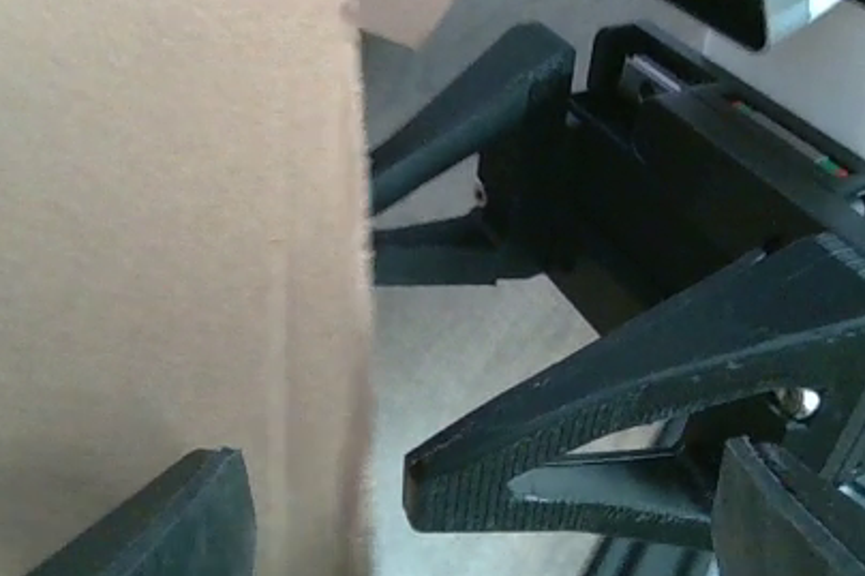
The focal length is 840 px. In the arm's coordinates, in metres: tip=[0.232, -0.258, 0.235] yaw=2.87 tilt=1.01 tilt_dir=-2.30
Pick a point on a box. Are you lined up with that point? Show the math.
Box: pixel (78, 165)
Going straight down, the gripper lands at: (80, 546)
Gap right in the image ≈ -0.044 m
Gap up in the image ≈ 0.043 m
Image right, in the arm's axes = (cos(yaw), sin(yaw)) = (cos(2.87), sin(2.87)) = (-0.963, 0.268)
Image up, in the arm's axes = (-sin(yaw), cos(yaw)) = (-0.268, -0.963)
Move = gap right · image right + gap up · image up = -0.044 · (-0.963, 0.268) + 0.043 · (-0.268, -0.963) = (0.031, -0.053) m
New position = tip + move = (0.232, -0.258) + (0.031, -0.053) = (0.263, -0.311) m
Length of the move = √(0.031² + (-0.053)²) = 0.061 m
Lined up (within 0.02 m)? 0.061 ≥ 0.02, so no
